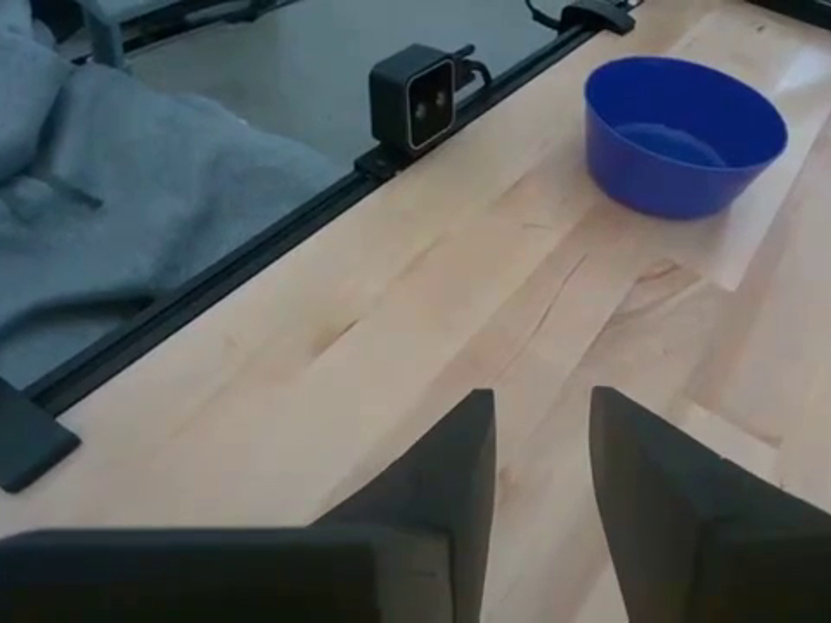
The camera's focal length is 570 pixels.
What would you say the width of the bowl is? Report lengths in m. Number only.
0.114
For this image, determine the depth of the bowl. Report lengths in m. Number only.
0.377
